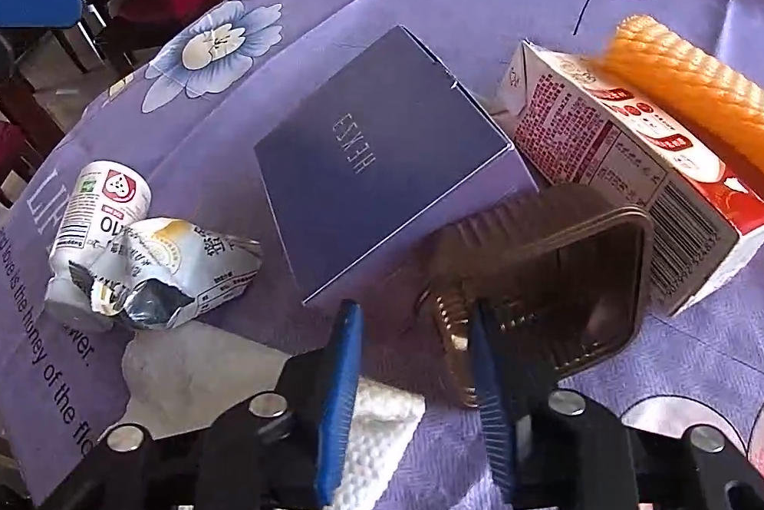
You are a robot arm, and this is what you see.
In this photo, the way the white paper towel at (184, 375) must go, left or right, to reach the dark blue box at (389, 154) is right.
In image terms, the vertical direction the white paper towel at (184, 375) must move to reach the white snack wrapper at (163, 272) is up.
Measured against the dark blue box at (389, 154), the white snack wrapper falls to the left in the image.
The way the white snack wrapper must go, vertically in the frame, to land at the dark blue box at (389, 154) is up.
